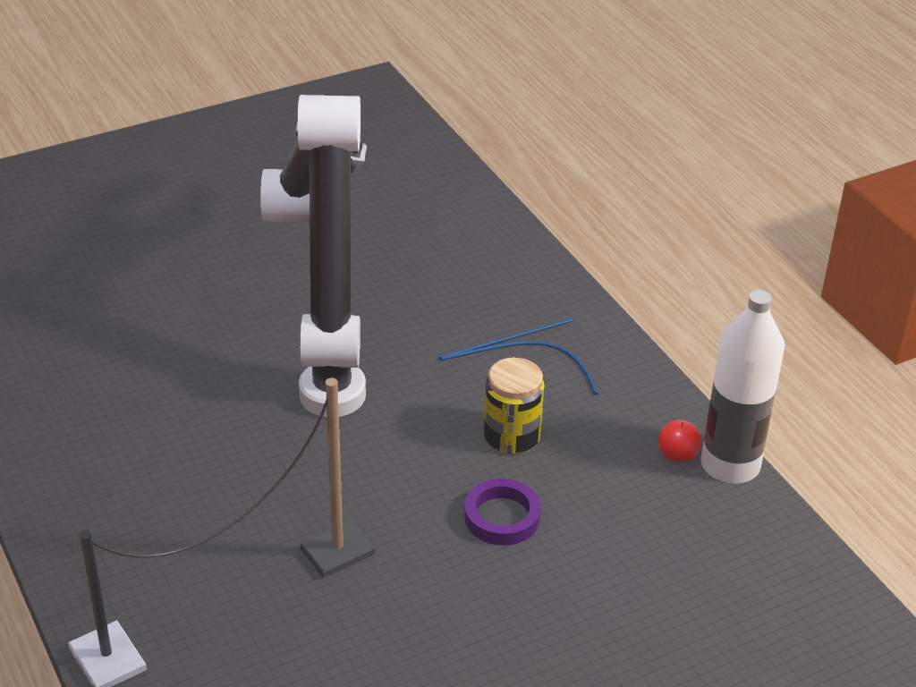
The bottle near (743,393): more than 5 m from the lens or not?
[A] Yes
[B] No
[B]
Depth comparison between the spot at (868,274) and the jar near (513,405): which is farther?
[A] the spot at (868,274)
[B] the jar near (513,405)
[A]
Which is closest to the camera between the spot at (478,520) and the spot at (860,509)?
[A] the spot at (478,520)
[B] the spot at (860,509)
[A]
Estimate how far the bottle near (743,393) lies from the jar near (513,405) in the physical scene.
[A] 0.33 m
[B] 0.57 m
[A]
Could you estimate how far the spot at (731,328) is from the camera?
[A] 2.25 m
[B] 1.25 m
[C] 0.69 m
[A]
